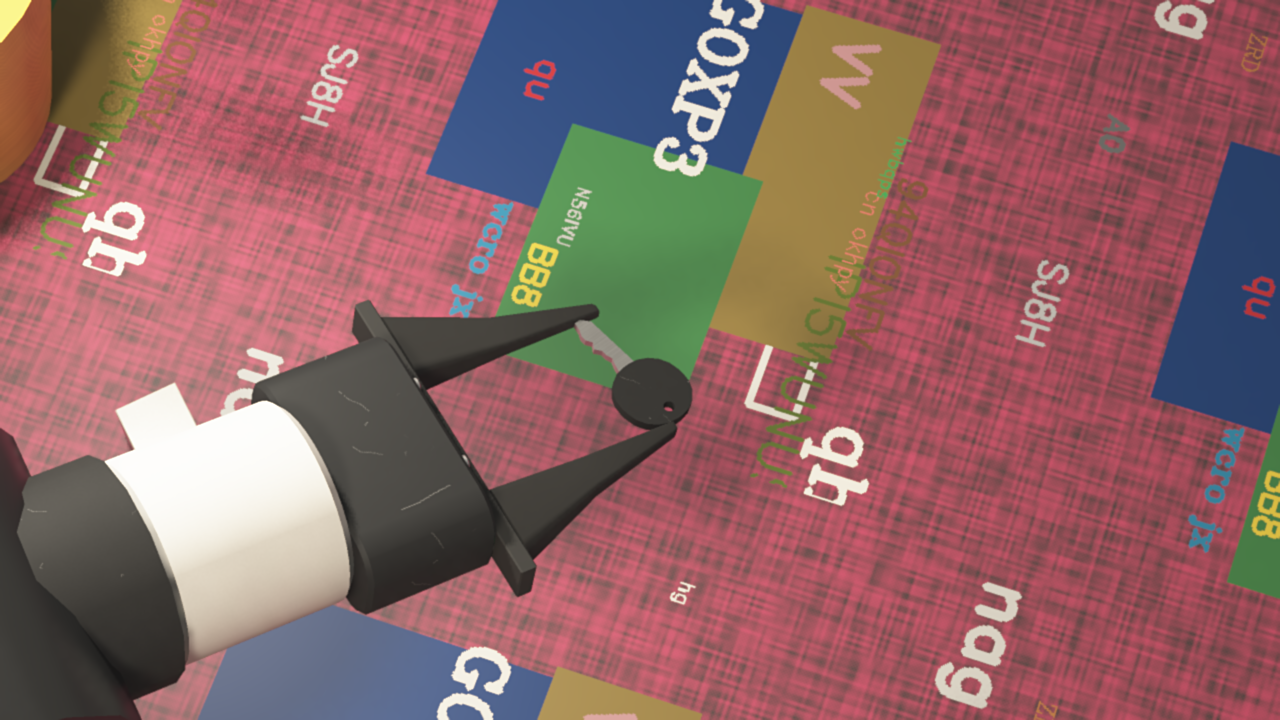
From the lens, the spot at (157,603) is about 1.1m away.
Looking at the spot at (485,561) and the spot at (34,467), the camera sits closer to the spot at (485,561).
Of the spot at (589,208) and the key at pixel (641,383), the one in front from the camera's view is the key at pixel (641,383).
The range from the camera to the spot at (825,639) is 1.3m.
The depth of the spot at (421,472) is 1.1m.
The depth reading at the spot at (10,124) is 1.4m.
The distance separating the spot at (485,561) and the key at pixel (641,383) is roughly 0.1m.
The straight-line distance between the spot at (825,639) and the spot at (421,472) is 0.3m.
